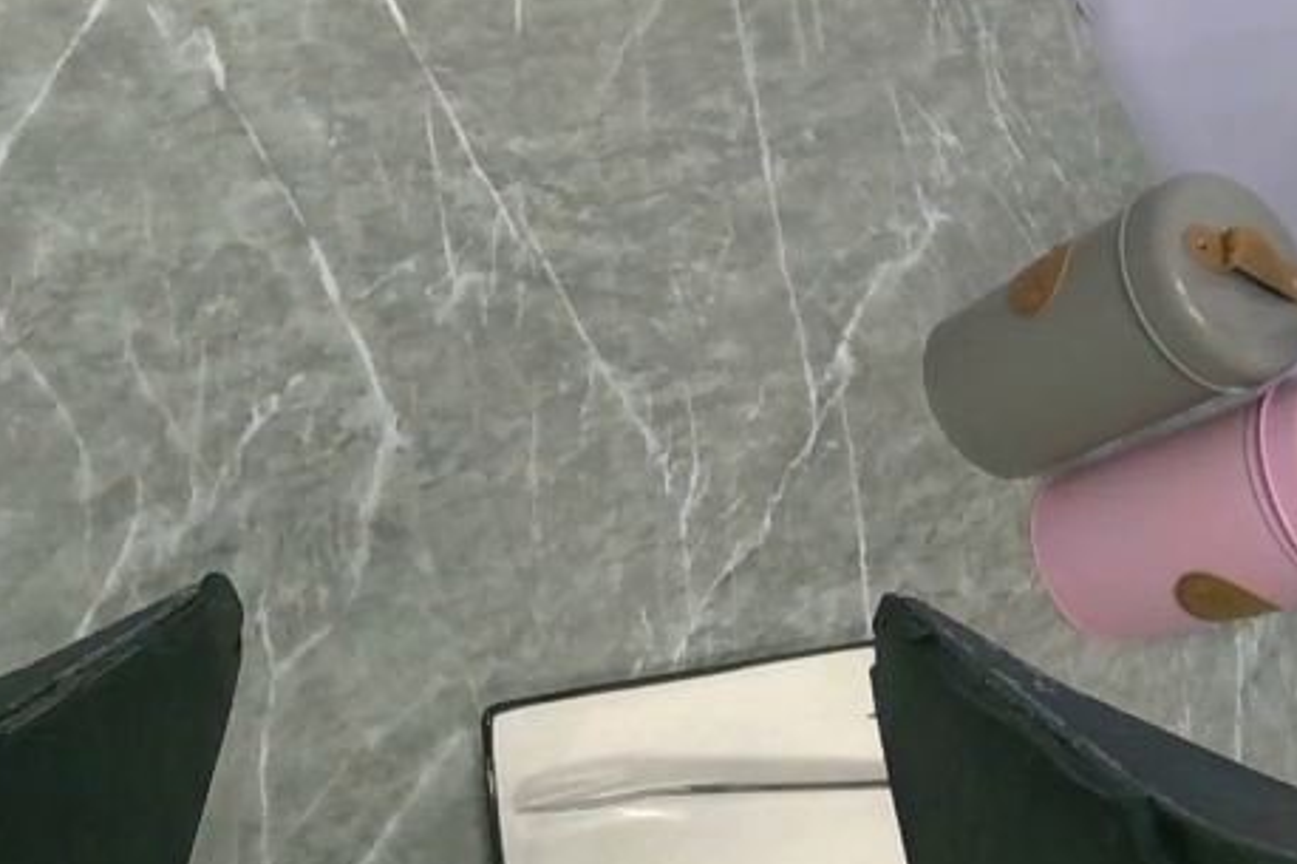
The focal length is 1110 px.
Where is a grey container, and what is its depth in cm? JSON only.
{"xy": [1176, 307], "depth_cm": 50.0}
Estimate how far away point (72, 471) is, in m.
0.416
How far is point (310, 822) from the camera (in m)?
0.415
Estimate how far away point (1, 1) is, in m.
0.460
